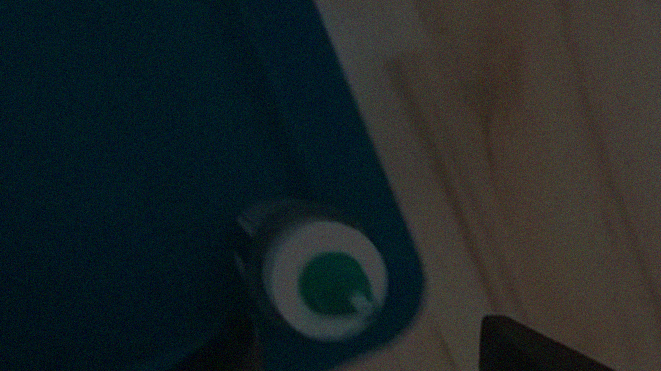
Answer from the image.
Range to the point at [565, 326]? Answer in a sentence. I'd estimate 10.5 inches.
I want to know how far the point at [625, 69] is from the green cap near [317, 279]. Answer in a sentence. That's roughly 7.7 inches.
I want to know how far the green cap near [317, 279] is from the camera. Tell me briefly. 5.5 inches or so.
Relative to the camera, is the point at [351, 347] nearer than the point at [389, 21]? yes
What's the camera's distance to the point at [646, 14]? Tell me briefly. 10.7 inches or so.
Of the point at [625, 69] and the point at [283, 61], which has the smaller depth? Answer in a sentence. It's the point at [283, 61].
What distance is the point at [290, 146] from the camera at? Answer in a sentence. That's 9.5 inches.
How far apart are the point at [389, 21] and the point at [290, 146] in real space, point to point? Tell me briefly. Best guess: 2.5 inches.
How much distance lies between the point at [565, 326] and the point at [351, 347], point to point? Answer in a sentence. They're about 5.0 inches apart.
